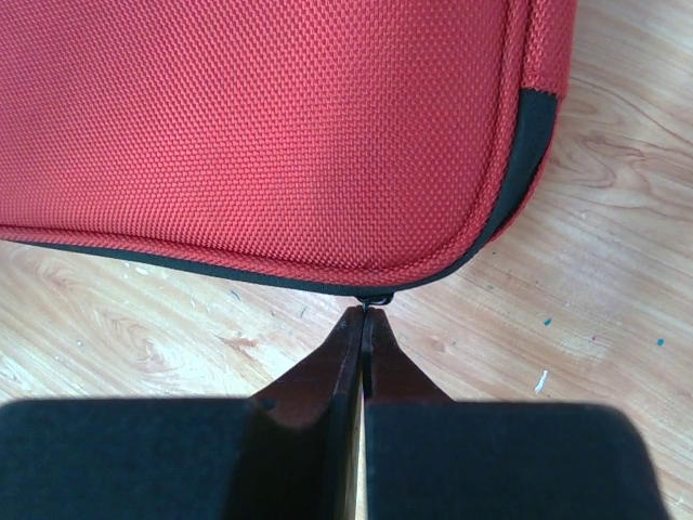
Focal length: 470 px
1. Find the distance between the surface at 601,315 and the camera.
19.2 centimeters.
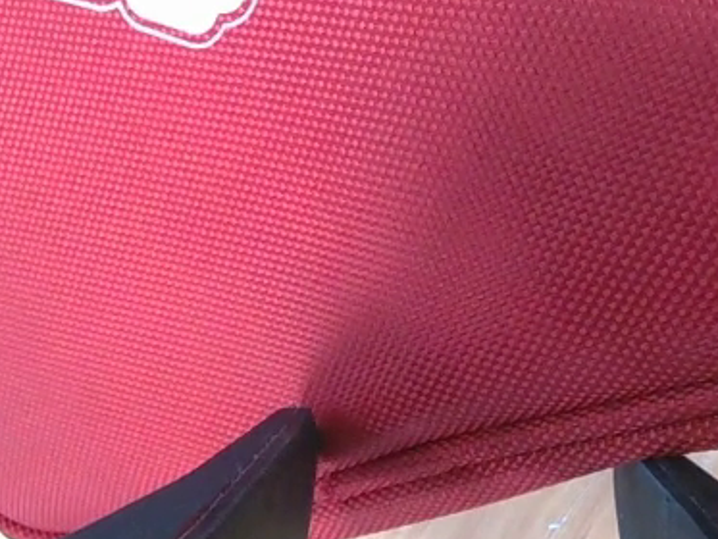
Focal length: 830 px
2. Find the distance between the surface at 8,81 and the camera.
16.4 centimeters.
